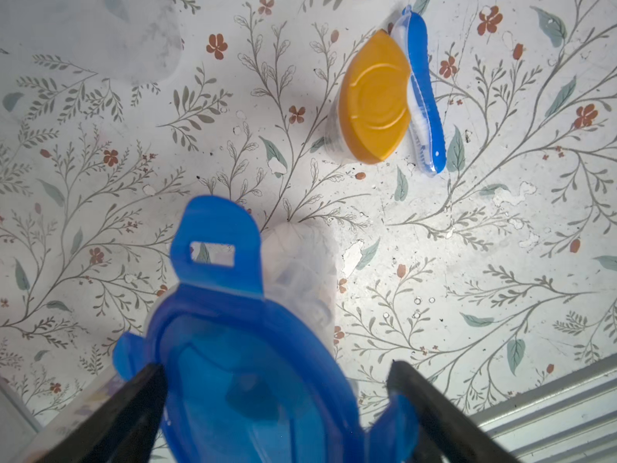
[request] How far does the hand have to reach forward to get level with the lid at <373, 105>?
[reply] 0.049 meters.
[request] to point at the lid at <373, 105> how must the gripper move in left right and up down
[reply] Right: 0.035 meters, up: 0.083 meters.
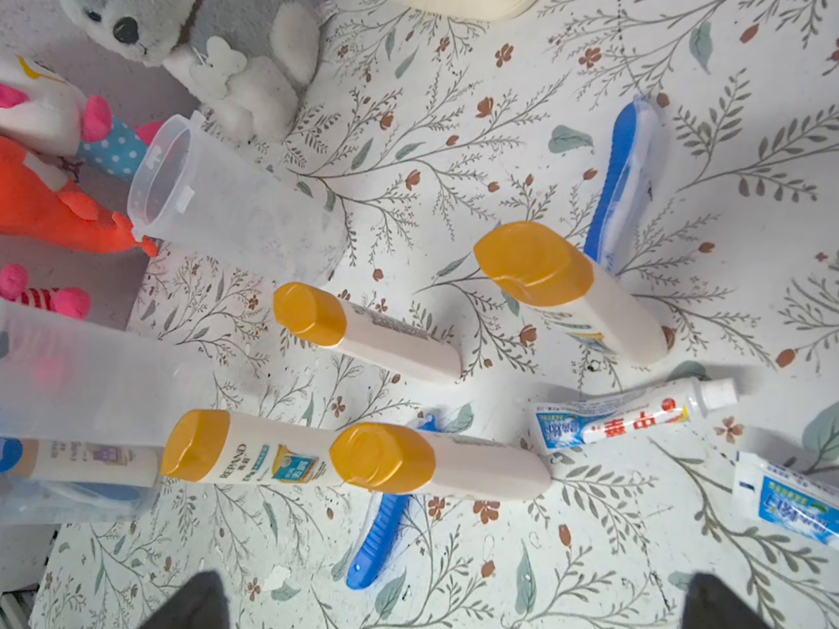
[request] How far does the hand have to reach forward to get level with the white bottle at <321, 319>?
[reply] 0.157 meters.
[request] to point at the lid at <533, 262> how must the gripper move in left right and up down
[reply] Right: 0.025 meters, up: 0.018 meters.
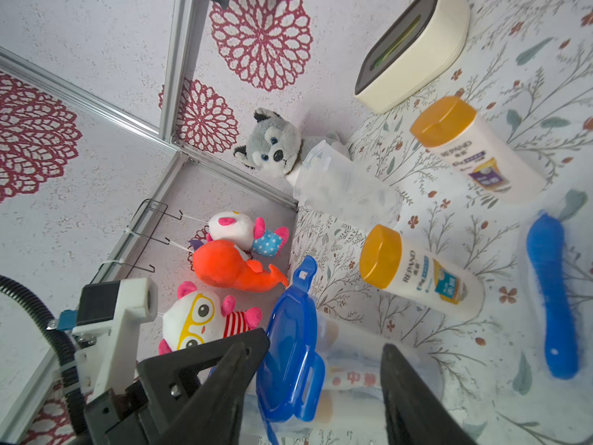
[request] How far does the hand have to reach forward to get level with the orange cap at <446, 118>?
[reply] 0.119 meters.
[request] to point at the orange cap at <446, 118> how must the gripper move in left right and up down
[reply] Right: 0.090 meters, up: 0.069 meters.
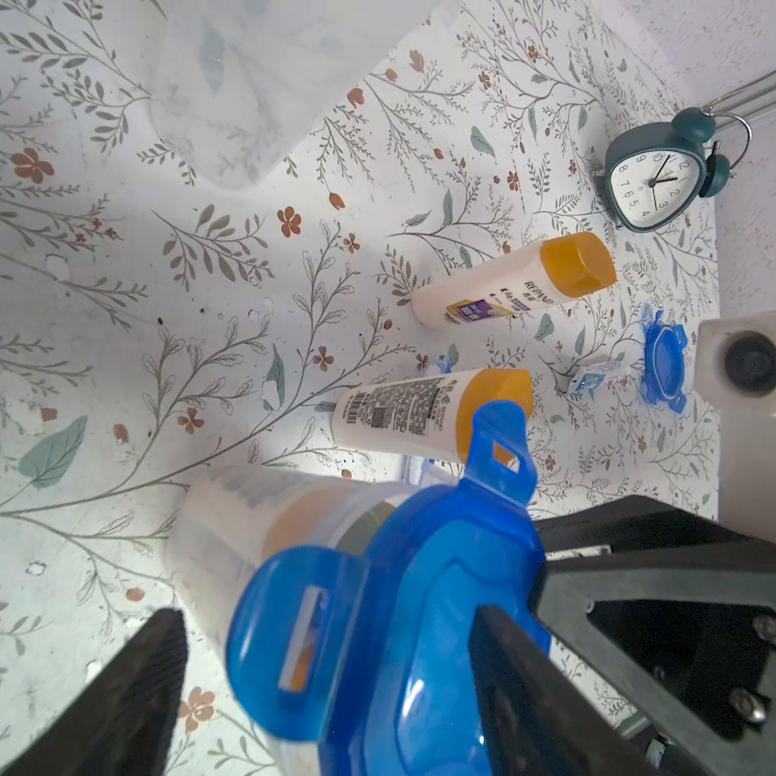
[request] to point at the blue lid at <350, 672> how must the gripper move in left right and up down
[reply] Right: 0.002 meters, down: 0.008 meters.
